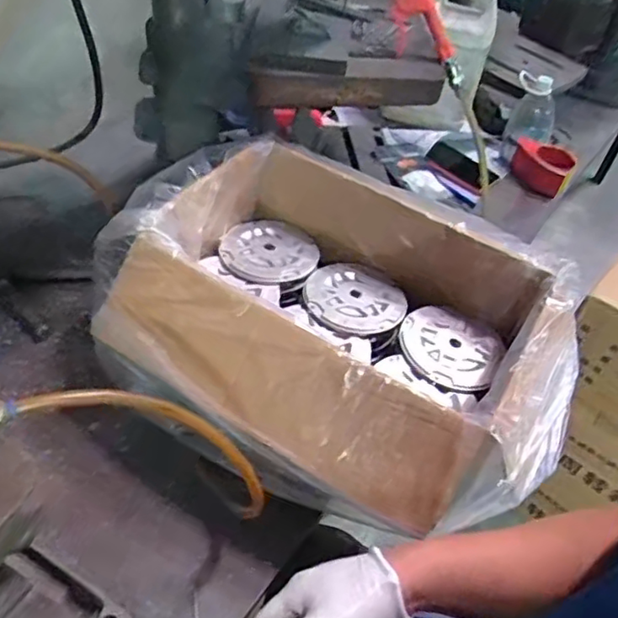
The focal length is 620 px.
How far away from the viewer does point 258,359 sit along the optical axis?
0.63 meters

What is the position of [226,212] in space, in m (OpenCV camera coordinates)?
(-0.111, -0.131, 0.838)

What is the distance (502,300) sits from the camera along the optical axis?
0.81 m

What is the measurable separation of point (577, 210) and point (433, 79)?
57.93 inches

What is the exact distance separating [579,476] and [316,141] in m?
0.80

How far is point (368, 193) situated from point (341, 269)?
0.392 feet

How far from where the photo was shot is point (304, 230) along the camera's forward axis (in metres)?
0.88

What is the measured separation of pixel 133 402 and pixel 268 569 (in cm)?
31.6

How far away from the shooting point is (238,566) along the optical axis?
67.6 centimetres

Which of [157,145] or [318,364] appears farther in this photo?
[157,145]

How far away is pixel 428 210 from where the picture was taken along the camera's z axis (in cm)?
78.1

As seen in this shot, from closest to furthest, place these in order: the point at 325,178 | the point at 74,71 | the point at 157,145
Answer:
the point at 325,178 < the point at 157,145 < the point at 74,71

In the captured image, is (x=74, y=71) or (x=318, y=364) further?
(x=74, y=71)

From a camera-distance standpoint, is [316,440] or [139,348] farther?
[139,348]

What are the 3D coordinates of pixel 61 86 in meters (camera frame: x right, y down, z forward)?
(-0.490, -0.440, 1.220)

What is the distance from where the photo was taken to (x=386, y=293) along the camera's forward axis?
0.83m

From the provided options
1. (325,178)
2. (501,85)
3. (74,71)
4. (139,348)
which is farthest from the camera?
(501,85)

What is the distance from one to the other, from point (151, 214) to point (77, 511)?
349 mm

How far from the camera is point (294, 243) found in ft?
2.84

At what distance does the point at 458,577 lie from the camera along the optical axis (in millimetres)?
472

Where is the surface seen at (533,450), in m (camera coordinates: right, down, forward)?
(0.228, 0.144, 0.628)

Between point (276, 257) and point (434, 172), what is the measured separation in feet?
1.35

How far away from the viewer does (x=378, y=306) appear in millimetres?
804
